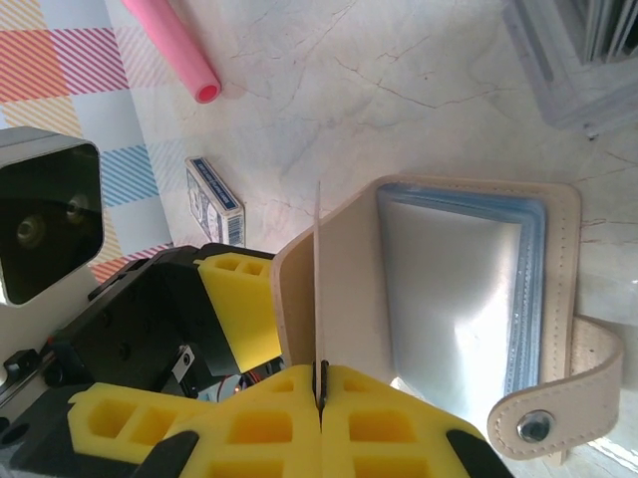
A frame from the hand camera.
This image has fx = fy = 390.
**What is the Euclidean distance between the pink tube near (x=174, y=51) and the surface at (x=326, y=392)?**
290 millimetres

**What distance is the pink tube near (x=174, y=51) from the camera at?**
286 millimetres

**Is the camera more than 800 millimetres away from the blue playing-card pack near (x=215, y=199)? (yes/no)**
no

**Is the surface at (x=259, y=17) less than 290 millimetres away from where the picture was taken? (yes/no)**
yes

